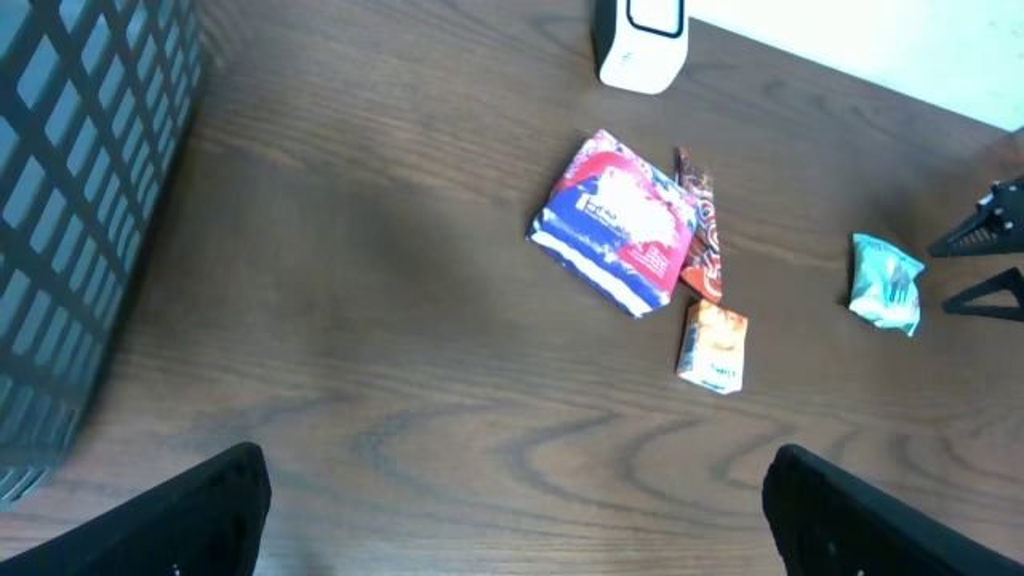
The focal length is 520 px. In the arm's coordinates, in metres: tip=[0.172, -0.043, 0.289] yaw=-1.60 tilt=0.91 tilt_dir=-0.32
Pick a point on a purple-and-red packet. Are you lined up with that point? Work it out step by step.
Purple-and-red packet: pixel (616, 218)
Where the gripper would land if lowered straight down: (359, 498)
Error right in the image ≈ 0.189 m
Error up in the image ≈ 0.235 m
Image right, in the arm's axes = (cos(yaw), sin(yaw)) = (cos(-1.60), sin(-1.60)) = (-0.029, -1.000)
Image up, in the arm's axes = (-sin(yaw), cos(yaw)) = (1.000, -0.029)
Move = error right * image right + error up * image up = 0.189 * (-0.029, -1.000) + 0.235 * (1.000, -0.029) = (0.230, -0.196) m
New position = tip + move = (0.172, -0.043) + (0.230, -0.196) = (0.402, -0.239) m
Distance to move = sqrt(0.230^2 + (-0.196)^2) = 0.302 m
Lined up (within 0.02 m)? 0.302 >= 0.02, so no
